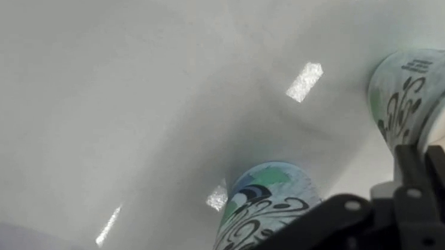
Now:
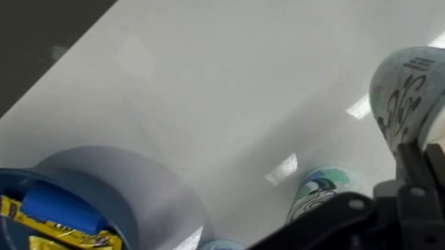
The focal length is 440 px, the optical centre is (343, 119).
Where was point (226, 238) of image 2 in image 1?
out of view
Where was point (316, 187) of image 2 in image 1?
[244, 201]
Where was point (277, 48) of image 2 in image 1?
[136, 21]
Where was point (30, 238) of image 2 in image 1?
out of view
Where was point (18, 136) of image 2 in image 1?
out of view
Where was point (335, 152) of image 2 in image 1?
[263, 145]
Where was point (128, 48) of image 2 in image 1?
out of view
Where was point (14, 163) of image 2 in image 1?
out of view
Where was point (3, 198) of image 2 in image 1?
out of view
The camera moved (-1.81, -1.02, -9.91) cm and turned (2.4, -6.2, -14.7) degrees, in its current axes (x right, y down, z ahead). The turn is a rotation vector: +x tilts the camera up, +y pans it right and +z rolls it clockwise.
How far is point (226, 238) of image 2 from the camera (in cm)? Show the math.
In image 1: out of view, so can't triangulate
Estimated depth ≈ 41.5 cm
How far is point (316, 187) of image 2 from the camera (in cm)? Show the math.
In image 1: (244, 201)
Lens distortion: small
Corrected for the turn = (244, 201) rotated by (-2.4, 6.2, 14.7) degrees = (272, 197)
Parallax in x = 272 − 316 = -44 px
Pixels from centre = 272 − 343 = -71 px
Depth = (focal length × move right − pixels from centre × move ahead) ÷ parallax = (440 × (-1.81) − (-71) × (-9.91)) ÷ (-44) = (-796.4 − 703.61) ÷ (-44) = -1500.01 ÷ (-44) = 34.1 cm
